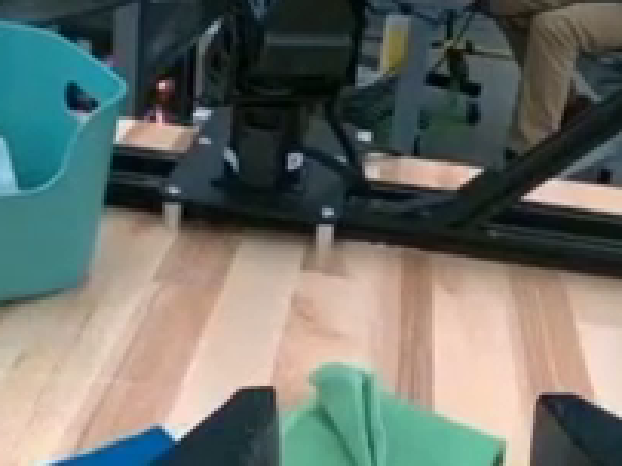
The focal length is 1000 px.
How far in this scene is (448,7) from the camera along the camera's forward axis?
1.967m

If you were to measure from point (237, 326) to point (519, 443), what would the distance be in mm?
189

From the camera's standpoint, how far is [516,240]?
29.30 inches

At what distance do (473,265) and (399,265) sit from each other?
5.7cm

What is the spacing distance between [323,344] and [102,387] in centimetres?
14.0

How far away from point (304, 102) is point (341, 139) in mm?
95

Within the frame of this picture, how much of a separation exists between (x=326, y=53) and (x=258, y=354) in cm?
20.0

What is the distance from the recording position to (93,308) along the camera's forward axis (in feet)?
2.034

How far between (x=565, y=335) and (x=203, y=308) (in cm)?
23.7

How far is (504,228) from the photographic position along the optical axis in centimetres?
76.2

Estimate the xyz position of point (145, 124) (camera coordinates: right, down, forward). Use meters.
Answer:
(-0.149, -0.098, 0.904)

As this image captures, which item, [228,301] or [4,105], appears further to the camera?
[4,105]

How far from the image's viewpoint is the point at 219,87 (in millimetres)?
694

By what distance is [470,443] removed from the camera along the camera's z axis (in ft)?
1.609

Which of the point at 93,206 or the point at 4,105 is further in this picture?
the point at 4,105

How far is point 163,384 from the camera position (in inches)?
21.68

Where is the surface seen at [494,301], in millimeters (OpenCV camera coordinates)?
(128, 48, 689)

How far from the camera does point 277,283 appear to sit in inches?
26.75

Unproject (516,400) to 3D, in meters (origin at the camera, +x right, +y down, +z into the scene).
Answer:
(0.119, 0.097, 0.572)

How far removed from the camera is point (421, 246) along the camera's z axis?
2.481ft
